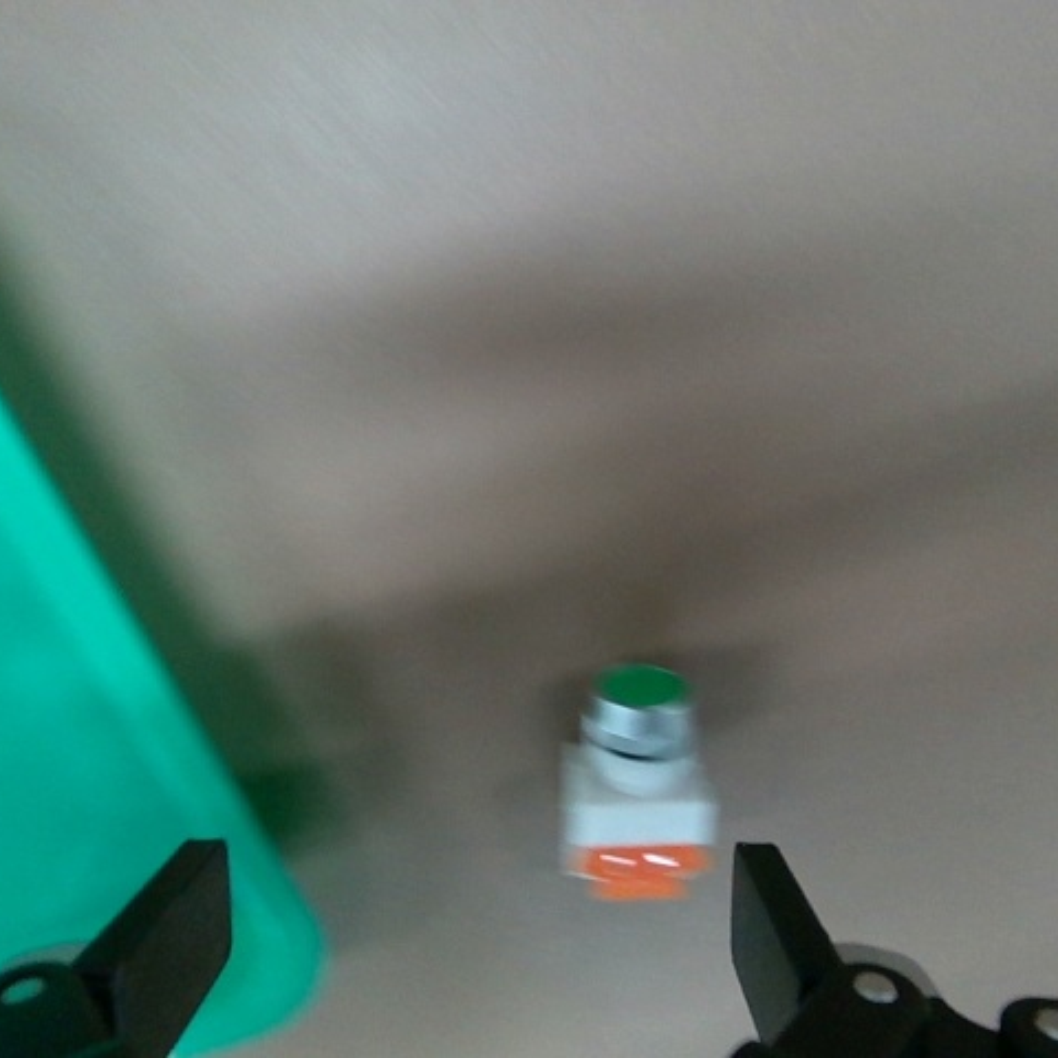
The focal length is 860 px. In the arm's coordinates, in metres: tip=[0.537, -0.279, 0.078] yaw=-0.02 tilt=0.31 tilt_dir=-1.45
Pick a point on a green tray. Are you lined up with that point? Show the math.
Green tray: pixel (29, 787)
Going straight down, the gripper lands at: (486, 629)
Gap right in the picture: about -0.140 m
Gap up in the picture: about -0.045 m
Picture right, in the arm's axes = (cos(yaw), sin(yaw)) = (cos(-0.02), sin(-0.02)) = (1.000, -0.020)
Picture up, in the arm's axes = (-sin(yaw), cos(yaw)) = (0.020, 1.000)
Move = gap right * picture right + gap up * picture up = -0.140 * (1.000, -0.020) + (-0.045) * (0.020, 1.000) = (-0.141, -0.042) m
Goal = tip + move = (0.537, -0.279) + (-0.141, -0.042) = (0.396, -0.321) m
Distance to move = sqrt((-0.141)^2 + (-0.042)^2) = 0.147 m
Lined up (within 0.02 m)? 0.147 >= 0.02, so no
